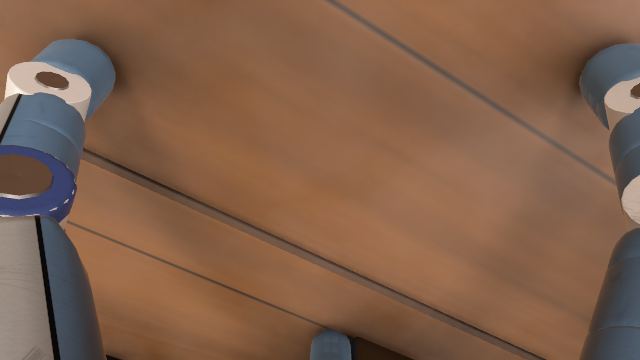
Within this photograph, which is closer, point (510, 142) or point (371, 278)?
point (510, 142)

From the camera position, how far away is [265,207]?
0.468 ft

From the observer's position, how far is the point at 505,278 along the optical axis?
0.512 ft

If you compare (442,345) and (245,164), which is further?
(442,345)

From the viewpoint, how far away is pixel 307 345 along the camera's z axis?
18.8 centimetres

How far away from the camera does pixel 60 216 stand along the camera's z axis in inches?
2.70

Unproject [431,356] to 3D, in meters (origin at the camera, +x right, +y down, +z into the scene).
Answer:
(0.053, 0.084, 0.187)

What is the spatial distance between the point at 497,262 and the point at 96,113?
0.152 meters

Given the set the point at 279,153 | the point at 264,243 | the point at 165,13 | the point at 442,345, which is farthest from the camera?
the point at 442,345

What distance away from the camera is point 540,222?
140mm

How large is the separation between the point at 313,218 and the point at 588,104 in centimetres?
9.1

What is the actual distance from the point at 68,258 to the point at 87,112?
0.053 metres

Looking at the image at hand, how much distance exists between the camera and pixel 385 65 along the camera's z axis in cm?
11.2

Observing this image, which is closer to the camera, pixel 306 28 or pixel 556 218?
pixel 306 28

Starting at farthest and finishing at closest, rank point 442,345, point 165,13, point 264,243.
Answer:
point 442,345
point 264,243
point 165,13

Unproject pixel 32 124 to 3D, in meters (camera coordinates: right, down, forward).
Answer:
(-0.057, -0.011, 0.077)

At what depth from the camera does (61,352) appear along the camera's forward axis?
0.051 meters

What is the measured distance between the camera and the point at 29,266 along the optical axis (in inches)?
2.22

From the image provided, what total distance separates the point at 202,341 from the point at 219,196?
91 mm

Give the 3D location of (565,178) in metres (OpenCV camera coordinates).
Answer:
(0.081, 0.000, 0.129)

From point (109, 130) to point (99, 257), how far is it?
63 millimetres

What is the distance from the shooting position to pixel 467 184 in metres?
0.132

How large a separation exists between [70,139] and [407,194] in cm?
10.0
